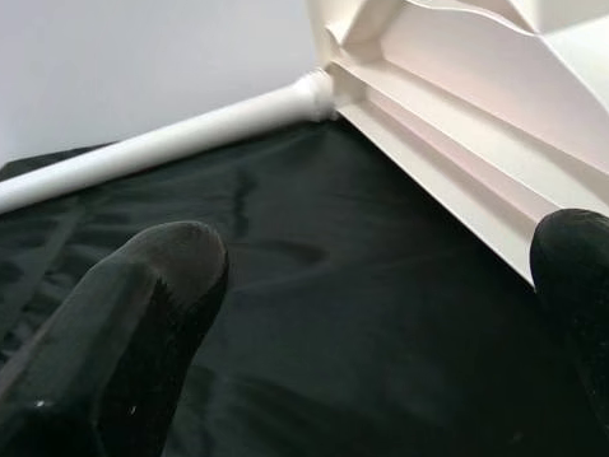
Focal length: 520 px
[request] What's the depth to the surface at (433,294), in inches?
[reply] roughly 11.1 inches
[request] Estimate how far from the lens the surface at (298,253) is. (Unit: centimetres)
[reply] roughly 34.1 centimetres
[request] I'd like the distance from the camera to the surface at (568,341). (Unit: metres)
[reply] roughly 0.087 metres
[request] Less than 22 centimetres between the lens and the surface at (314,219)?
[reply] no
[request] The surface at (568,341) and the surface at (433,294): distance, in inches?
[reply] roughly 7.8 inches
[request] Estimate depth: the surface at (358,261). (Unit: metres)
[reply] roughly 0.321 metres
